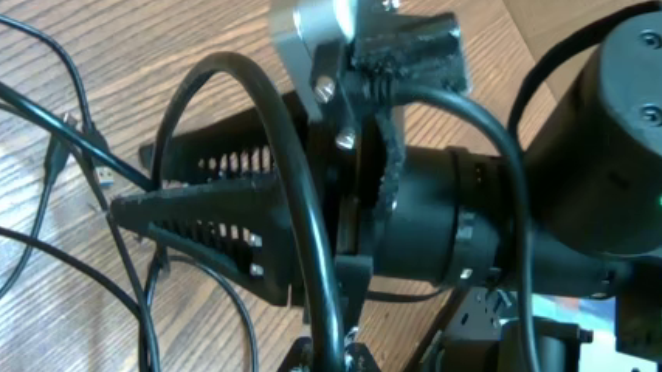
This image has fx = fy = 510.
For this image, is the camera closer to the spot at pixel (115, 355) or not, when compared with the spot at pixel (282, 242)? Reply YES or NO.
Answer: NO
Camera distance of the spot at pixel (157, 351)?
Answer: around 0.358m
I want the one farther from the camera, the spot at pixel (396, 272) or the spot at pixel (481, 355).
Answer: the spot at pixel (481, 355)
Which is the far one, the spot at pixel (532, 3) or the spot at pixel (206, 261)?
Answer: the spot at pixel (532, 3)
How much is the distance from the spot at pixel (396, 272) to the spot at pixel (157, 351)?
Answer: around 0.233m
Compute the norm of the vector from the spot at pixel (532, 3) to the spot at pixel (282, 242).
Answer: around 0.772m
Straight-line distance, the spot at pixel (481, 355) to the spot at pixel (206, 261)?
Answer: around 0.317m
